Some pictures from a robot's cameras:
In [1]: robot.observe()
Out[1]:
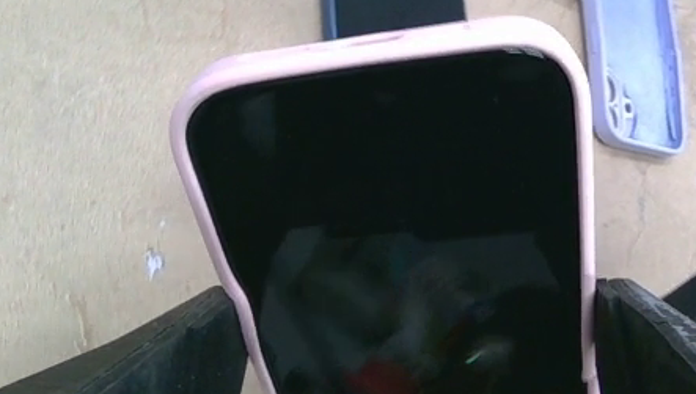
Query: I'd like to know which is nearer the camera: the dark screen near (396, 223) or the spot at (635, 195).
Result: dark screen near (396, 223)
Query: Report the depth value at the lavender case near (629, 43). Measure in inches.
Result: 14.5
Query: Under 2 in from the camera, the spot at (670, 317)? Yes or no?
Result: no
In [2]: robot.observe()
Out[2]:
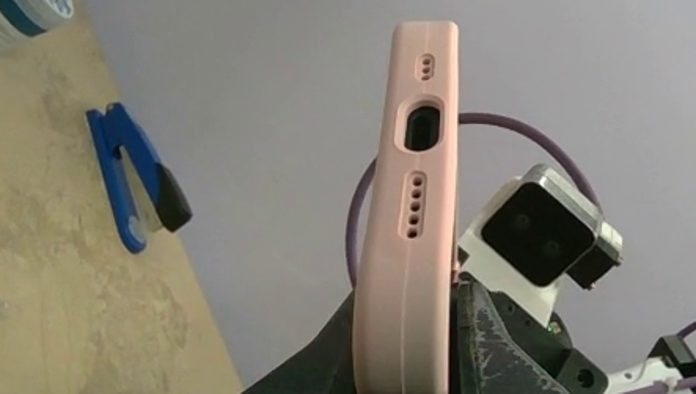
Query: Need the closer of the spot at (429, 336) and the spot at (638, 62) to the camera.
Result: spot at (429, 336)
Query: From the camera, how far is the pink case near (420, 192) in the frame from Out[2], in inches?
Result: 3.9
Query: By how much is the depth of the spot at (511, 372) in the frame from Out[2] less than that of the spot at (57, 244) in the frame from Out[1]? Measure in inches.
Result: 4.7
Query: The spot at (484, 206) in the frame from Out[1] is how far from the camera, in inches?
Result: 4.8
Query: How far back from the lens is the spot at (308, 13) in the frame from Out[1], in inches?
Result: 10.5
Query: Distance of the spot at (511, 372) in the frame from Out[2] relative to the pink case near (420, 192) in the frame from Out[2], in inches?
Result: 1.1
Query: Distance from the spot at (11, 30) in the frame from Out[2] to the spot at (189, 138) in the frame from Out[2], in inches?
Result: 11.6
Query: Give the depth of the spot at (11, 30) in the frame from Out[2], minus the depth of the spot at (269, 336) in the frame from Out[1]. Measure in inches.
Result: 16.4
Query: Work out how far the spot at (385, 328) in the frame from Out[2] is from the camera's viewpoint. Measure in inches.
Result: 3.4
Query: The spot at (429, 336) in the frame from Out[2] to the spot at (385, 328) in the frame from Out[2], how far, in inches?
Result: 0.2
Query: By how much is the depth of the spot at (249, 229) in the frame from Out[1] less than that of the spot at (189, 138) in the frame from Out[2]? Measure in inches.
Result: 28.0
